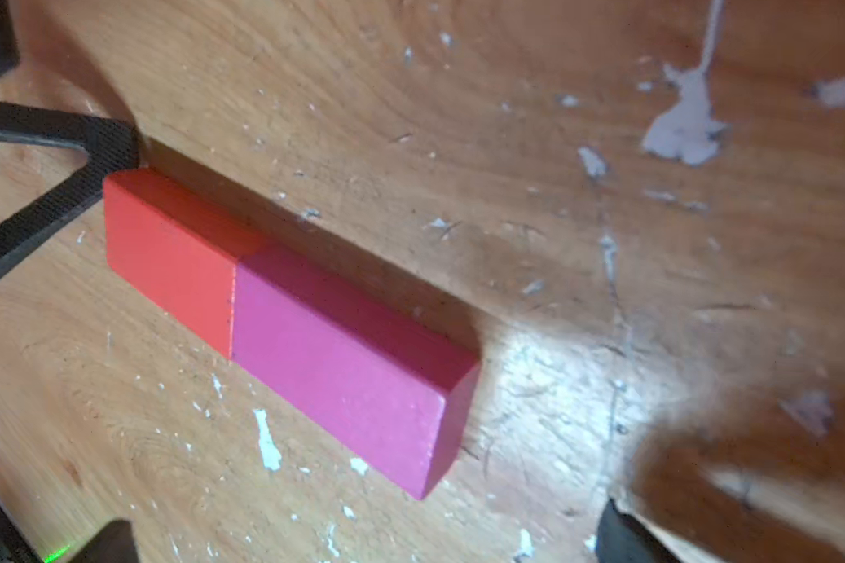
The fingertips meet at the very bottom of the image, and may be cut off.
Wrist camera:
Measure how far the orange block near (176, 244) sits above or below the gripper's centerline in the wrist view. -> 20 mm up
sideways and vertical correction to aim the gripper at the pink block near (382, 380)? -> 2 mm right; 12 mm up
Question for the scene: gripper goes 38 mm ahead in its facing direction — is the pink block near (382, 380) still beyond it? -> no
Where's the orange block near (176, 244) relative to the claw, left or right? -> left
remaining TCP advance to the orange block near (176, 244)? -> approximately 69 mm
